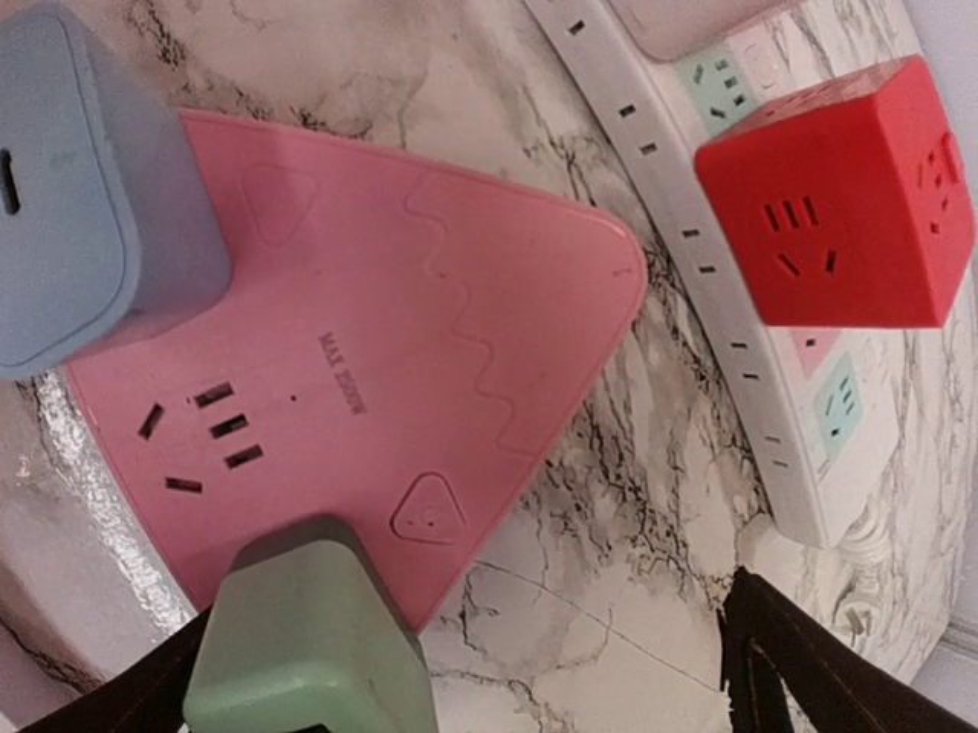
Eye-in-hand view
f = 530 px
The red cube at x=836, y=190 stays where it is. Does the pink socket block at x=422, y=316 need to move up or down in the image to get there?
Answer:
up
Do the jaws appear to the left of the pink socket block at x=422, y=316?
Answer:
no
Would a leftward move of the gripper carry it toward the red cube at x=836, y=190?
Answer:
no
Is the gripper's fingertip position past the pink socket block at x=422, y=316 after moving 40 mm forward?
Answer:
yes
